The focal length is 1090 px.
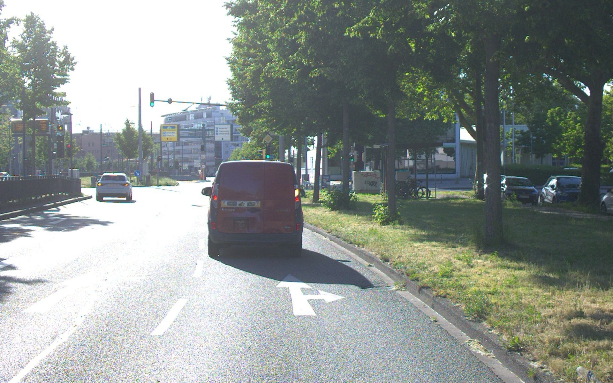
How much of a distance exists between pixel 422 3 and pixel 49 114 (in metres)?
33.9

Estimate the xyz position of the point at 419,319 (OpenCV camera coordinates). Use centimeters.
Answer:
(131, 149, 1248)

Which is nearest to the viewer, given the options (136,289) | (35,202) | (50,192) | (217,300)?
(217,300)

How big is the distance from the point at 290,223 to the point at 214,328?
8005 millimetres

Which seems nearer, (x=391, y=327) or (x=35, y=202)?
(x=391, y=327)

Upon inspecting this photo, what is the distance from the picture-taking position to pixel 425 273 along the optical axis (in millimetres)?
15989

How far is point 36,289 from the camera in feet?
48.3

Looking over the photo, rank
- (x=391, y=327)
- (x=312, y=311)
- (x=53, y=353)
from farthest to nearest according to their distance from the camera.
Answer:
(x=312, y=311), (x=391, y=327), (x=53, y=353)

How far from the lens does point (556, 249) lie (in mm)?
19746

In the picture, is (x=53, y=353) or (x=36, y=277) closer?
(x=53, y=353)

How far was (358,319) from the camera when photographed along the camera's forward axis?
12.3 metres

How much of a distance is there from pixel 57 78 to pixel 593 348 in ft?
133

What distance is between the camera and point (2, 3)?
1101 inches

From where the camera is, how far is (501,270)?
52.7 feet

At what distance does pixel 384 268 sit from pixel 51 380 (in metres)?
10.8

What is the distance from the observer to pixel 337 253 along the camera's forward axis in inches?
888

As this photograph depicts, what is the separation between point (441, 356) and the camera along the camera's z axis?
973cm

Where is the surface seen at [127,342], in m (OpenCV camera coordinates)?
(-1.67, 1.45, 10.32)

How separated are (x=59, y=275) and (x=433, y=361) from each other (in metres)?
8.64

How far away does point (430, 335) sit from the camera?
11.1 metres

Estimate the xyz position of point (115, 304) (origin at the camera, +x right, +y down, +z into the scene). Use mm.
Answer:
(-2292, 1406, 13256)

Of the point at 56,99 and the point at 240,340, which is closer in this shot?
the point at 240,340

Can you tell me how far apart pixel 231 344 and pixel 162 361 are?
102 cm
